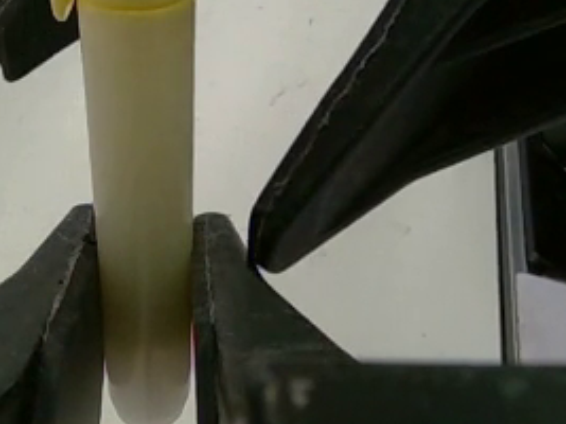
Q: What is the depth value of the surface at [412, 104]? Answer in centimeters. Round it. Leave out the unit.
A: 12
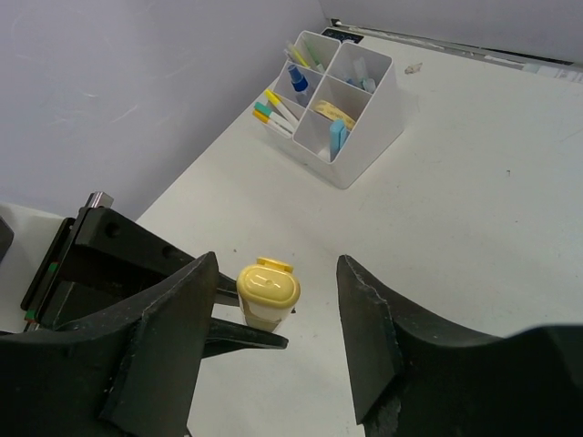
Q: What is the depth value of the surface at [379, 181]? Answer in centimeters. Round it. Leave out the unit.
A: 53
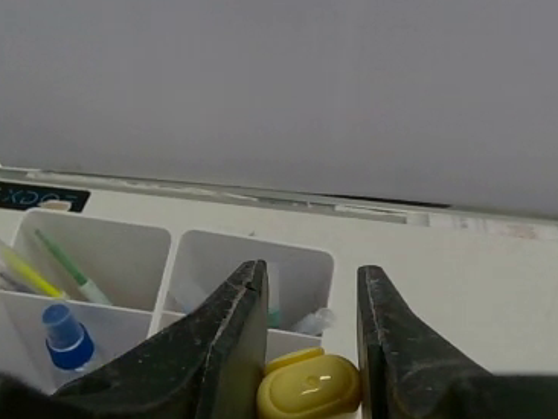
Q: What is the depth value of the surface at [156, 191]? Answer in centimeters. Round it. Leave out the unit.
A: 61
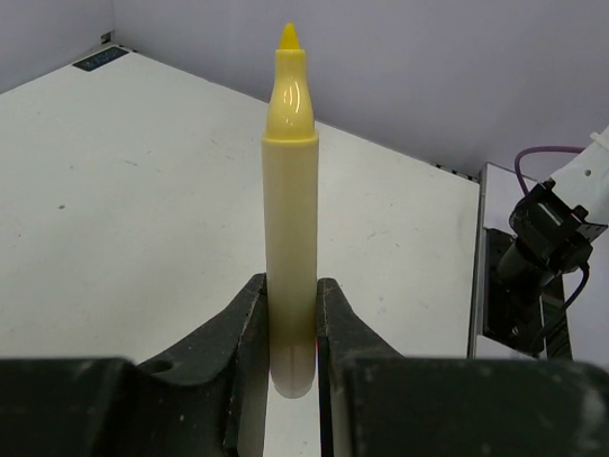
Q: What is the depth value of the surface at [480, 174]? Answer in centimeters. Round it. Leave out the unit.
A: 78
